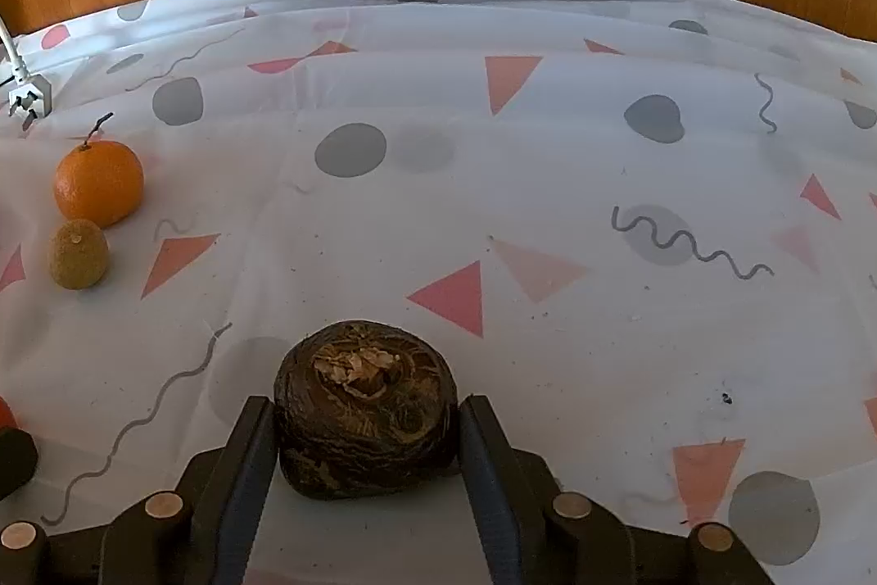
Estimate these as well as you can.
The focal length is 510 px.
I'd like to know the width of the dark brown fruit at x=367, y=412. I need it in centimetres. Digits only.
4.2

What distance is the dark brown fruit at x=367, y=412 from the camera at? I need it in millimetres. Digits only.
106

